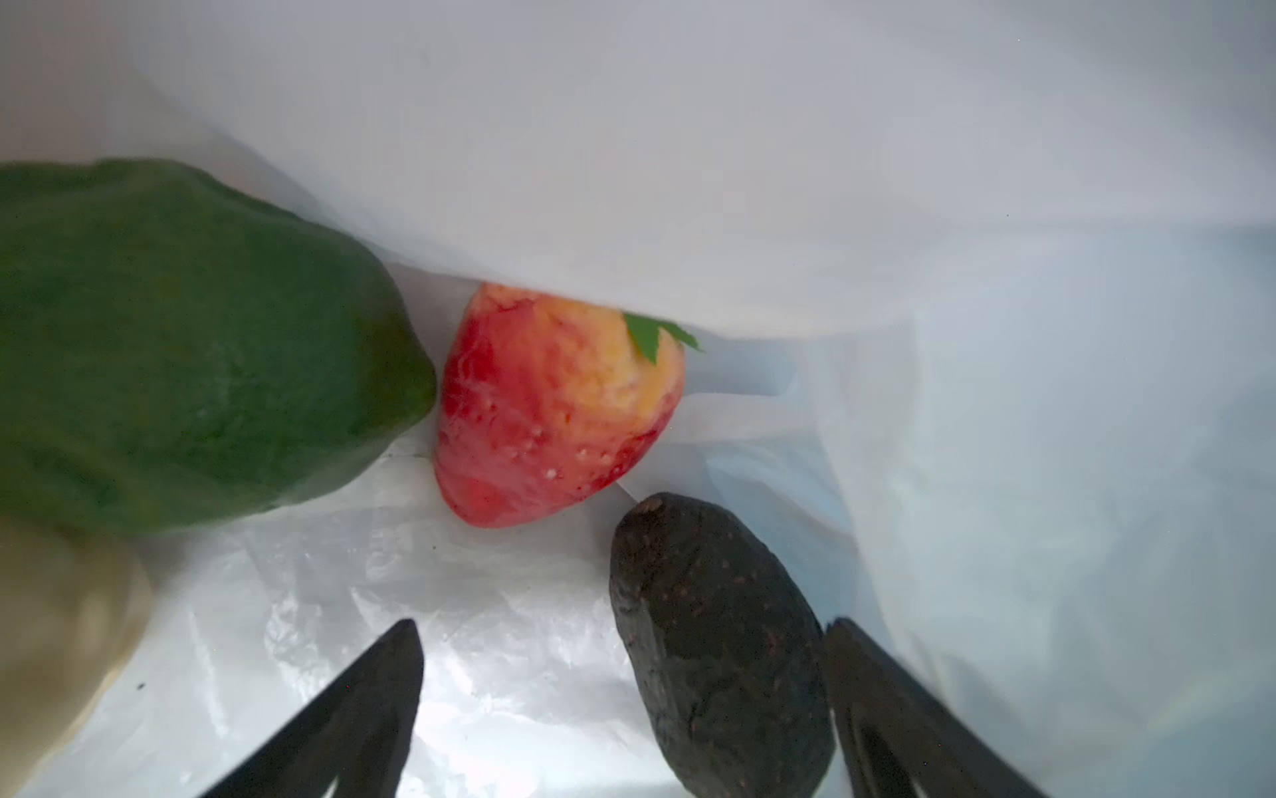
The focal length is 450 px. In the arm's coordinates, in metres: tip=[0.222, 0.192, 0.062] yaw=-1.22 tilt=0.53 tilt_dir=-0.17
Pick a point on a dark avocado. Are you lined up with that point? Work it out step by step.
Dark avocado: pixel (718, 642)
Where the gripper would land: (575, 551)
Error right in the image: about 0.027 m
Error up in the image: about -0.008 m
Image right, in the arm's axes = (cos(yaw), sin(yaw)) = (cos(-1.22), sin(-1.22)) = (0.344, -0.939)
Image up, in the arm's axes = (-sin(yaw), cos(yaw)) = (0.939, 0.344)
Move = error right * image right + error up * image up = 0.027 * (0.344, -0.939) + (-0.008) * (0.939, 0.344) = (0.002, -0.028) m
Goal = tip + move = (0.222, 0.192) + (0.002, -0.028) = (0.224, 0.164) m
Length of the move = sqrt(0.002^2 + (-0.028)^2) = 0.028 m
Lined up (within 0.02 m)? 0.028 >= 0.02, so no
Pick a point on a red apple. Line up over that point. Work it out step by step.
Red apple: pixel (552, 421)
Where the gripper would land: (575, 551)
Error right in the image: about -0.012 m
Error up in the image: about 0.044 m
Image right, in the arm's axes = (cos(yaw), sin(yaw)) = (cos(-1.22), sin(-1.22)) = (0.344, -0.939)
Image up, in the arm's axes = (-sin(yaw), cos(yaw)) = (0.939, 0.344)
Move = error right * image right + error up * image up = -0.012 * (0.344, -0.939) + 0.044 * (0.939, 0.344) = (0.037, 0.026) m
Goal = tip + move = (0.222, 0.192) + (0.037, 0.026) = (0.259, 0.218) m
Length of the move = sqrt(0.037^2 + 0.026^2) = 0.045 m
Lined up already (within 0.02 m)? 0.045 >= 0.02, so no
